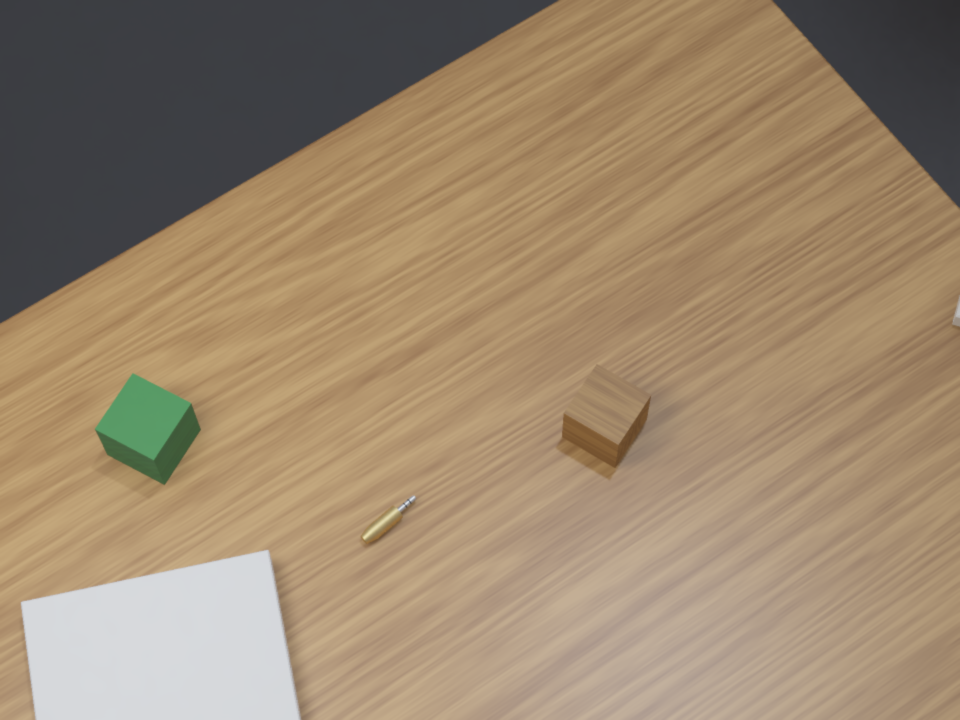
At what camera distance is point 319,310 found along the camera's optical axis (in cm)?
123.9

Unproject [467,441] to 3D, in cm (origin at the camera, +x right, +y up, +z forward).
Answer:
(-0.8, -5.0, 120.0)

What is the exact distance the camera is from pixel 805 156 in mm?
1282

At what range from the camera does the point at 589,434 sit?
1170 mm

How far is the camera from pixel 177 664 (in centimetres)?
112.2

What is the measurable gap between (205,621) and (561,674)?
0.691 feet

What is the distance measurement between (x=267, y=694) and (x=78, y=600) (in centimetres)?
12.7

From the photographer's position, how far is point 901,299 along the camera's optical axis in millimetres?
1238

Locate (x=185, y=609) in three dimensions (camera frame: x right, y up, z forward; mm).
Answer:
(-172, -146, 1136)

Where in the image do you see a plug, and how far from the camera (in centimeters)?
(385, 521), 116.9 centimeters

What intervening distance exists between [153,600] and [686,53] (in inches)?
20.22

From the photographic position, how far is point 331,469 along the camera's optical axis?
46.98 inches

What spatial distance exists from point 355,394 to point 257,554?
126 mm

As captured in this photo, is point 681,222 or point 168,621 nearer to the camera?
point 168,621

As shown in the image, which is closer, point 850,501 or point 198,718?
point 198,718

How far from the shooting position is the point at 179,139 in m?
2.09

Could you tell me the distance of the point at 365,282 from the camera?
124.7 cm

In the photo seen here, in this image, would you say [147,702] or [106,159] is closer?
[147,702]
